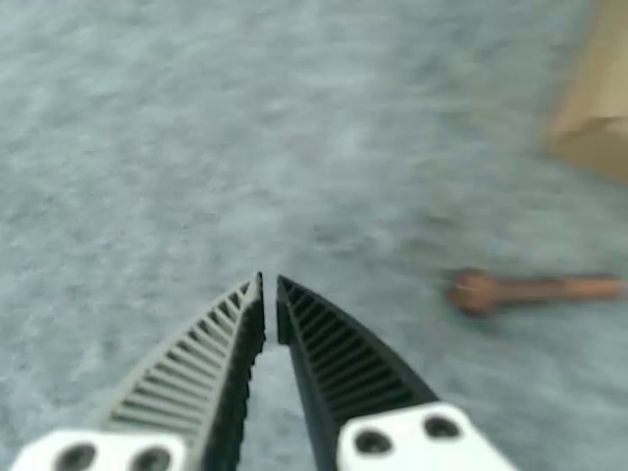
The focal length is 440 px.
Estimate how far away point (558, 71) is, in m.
0.186
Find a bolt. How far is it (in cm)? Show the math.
Pixel: (535, 290)
Endpoints: (448, 290), (618, 298)
Apparent size = sqrt((618 - 448)**2 + (298 - 290)**2) = 170 px
Real size ~ 6.9 cm
Distance from the camera = focal length * real size / apparent size = 440 * 6.9 / 170 = 17.9 cm
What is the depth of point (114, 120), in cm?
18.1
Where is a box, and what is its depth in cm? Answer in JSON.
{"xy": [601, 109], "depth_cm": 14.9}
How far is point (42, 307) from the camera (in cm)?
17.6
